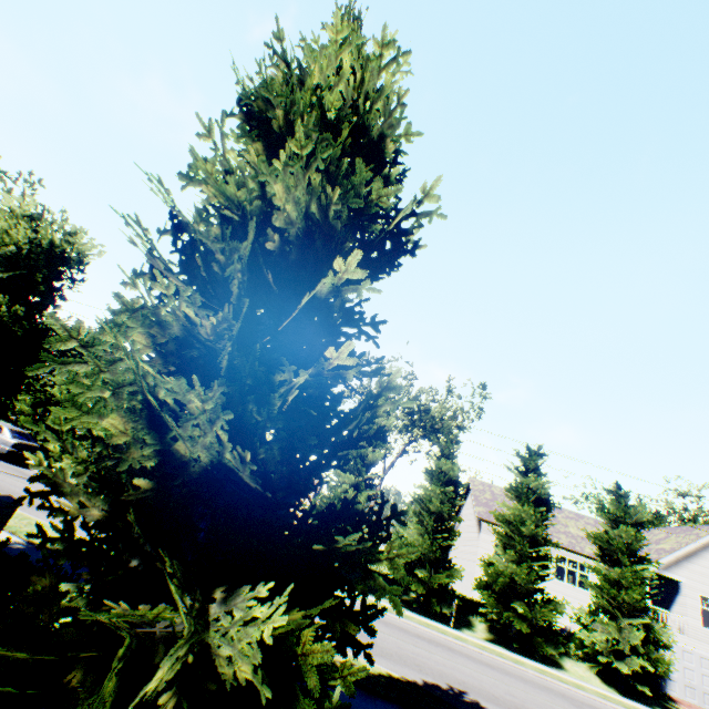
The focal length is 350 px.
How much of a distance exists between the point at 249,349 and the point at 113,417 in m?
1.51

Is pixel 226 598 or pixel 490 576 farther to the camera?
pixel 490 576

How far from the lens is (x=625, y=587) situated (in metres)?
20.0

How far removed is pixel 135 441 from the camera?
3.20m

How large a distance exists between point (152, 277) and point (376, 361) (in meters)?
3.15

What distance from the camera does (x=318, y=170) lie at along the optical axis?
16.0 feet

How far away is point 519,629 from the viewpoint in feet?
65.0

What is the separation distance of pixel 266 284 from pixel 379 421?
21.5 meters

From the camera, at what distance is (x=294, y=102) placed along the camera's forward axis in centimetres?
435

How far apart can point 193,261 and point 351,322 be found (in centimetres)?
211

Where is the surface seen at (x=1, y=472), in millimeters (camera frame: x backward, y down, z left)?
(-15383, 5120, 15311)

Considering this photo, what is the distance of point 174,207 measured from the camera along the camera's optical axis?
460cm

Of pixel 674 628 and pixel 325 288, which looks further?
pixel 674 628

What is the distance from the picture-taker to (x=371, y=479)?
23.9 metres

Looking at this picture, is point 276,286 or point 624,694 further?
point 624,694

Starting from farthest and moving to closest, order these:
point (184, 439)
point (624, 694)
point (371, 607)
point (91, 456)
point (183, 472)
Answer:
point (91, 456)
point (624, 694)
point (371, 607)
point (183, 472)
point (184, 439)

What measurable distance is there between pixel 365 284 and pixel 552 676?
69.4 feet

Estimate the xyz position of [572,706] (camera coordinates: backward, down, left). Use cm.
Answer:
(-1223, 1213, -751)

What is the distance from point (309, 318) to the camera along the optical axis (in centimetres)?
431

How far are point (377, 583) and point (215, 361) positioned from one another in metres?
3.07

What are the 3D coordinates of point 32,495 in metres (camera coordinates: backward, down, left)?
(-4.51, 1.80, 4.10)

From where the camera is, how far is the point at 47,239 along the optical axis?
6602mm

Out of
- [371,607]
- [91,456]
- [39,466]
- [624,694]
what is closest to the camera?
[39,466]
